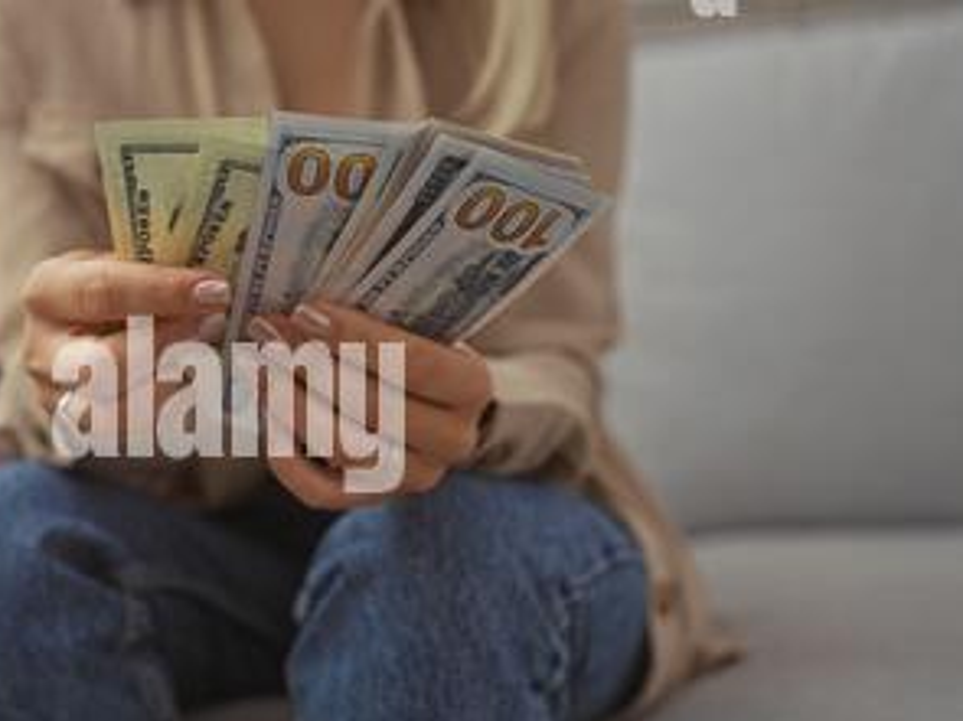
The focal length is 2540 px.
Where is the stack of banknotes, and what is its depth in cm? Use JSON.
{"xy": [344, 210], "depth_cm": 124.2}
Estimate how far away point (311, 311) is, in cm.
129.5
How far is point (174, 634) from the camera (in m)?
1.56
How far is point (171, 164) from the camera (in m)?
1.23
